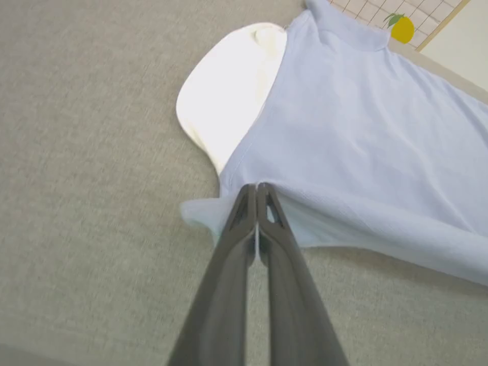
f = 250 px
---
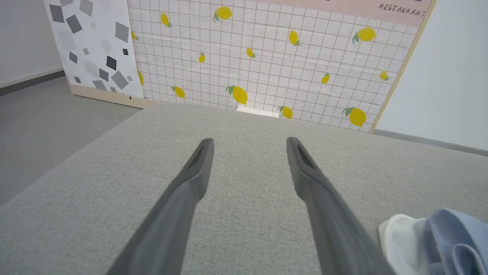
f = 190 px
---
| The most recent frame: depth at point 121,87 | 1.088 metres |
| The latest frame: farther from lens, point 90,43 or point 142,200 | Point 90,43 |
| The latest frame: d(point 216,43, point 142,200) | 0.806 metres |
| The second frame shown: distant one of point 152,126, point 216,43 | Point 216,43 |
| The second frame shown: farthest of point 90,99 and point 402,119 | Point 90,99 |
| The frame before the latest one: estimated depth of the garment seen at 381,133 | 0.257 metres |
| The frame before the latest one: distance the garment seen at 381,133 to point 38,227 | 0.304 metres |
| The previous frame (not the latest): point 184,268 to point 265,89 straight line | 0.170 metres |
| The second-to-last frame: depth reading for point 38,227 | 0.153 metres |
